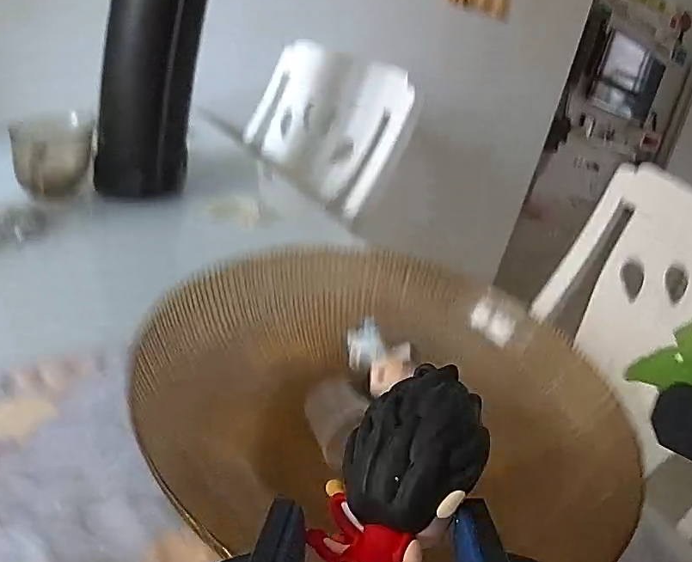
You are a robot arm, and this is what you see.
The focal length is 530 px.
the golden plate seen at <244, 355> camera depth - 313 millimetres
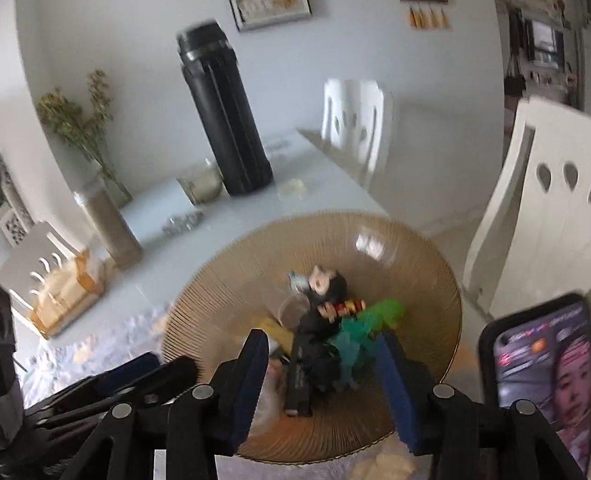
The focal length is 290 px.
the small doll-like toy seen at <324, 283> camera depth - 290 millimetres
